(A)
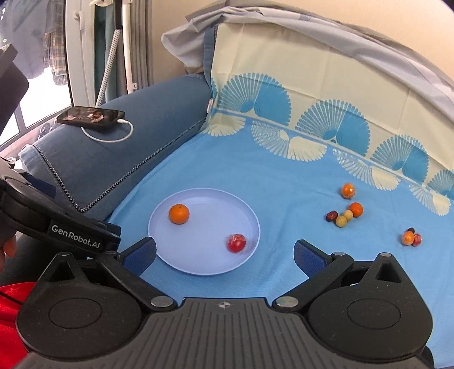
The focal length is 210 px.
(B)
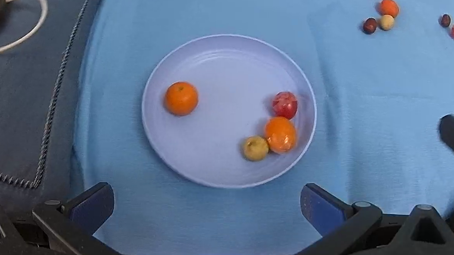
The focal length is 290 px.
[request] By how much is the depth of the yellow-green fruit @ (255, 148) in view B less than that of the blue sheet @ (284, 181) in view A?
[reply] 22.6 centimeters
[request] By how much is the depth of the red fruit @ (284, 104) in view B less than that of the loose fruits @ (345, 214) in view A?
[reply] 10.7 centimeters
